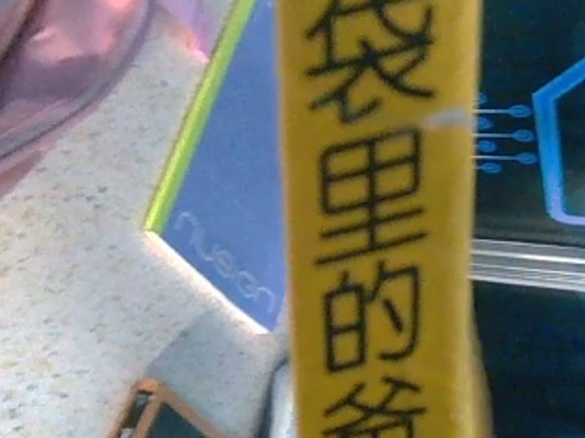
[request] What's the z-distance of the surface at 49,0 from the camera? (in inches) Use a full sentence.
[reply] The surface at 49,0 sits 10.0 in from the camera.
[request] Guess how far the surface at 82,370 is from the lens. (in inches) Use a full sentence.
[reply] Measured from the camera, the surface at 82,370 is 13.6 in away.
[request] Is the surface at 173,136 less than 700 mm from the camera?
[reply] yep
